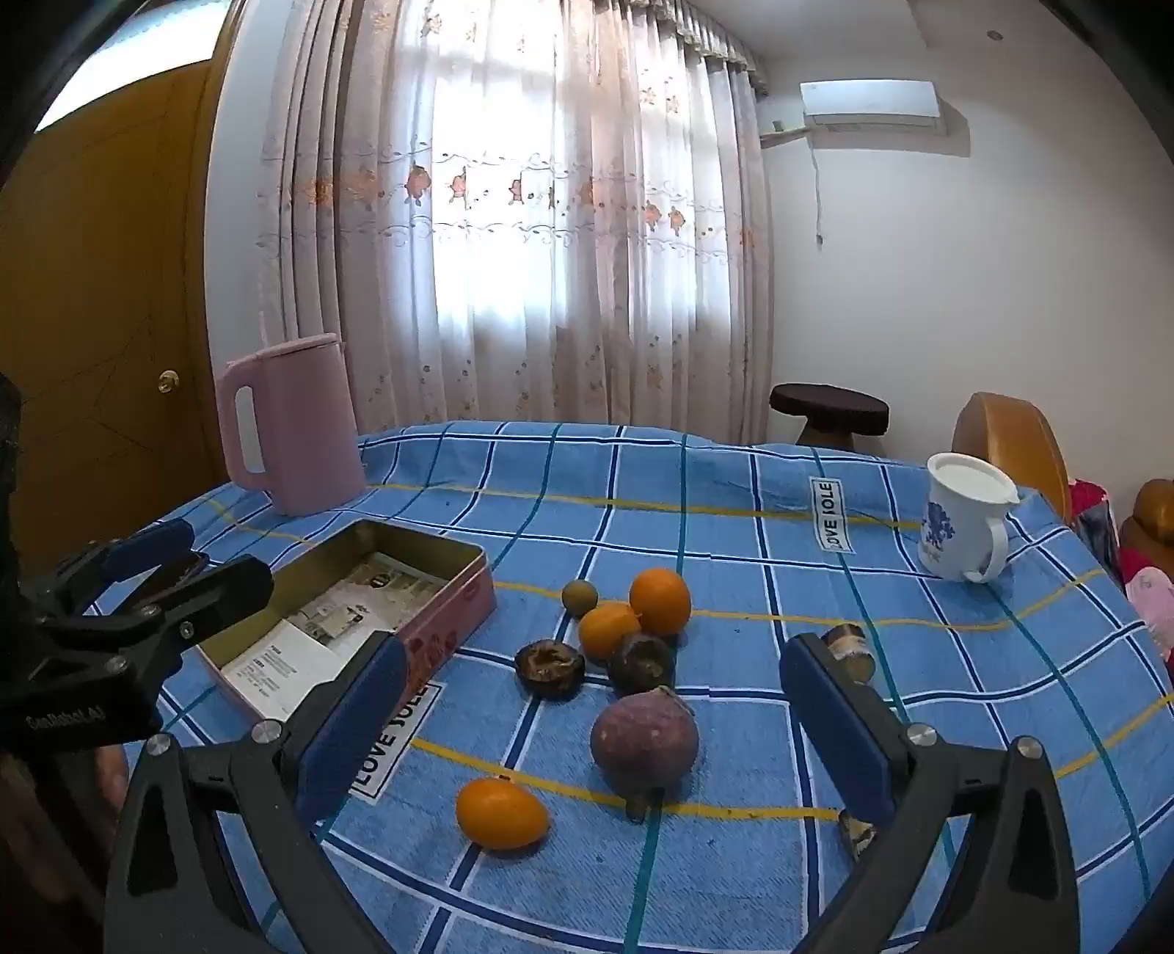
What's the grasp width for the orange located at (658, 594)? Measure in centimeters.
3.8 centimeters
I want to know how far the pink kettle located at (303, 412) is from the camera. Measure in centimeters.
45.2 centimeters
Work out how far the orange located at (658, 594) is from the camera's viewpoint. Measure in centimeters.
28.5 centimeters
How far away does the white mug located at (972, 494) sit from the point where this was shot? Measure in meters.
0.283 meters
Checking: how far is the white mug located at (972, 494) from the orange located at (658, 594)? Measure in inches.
11.4 inches
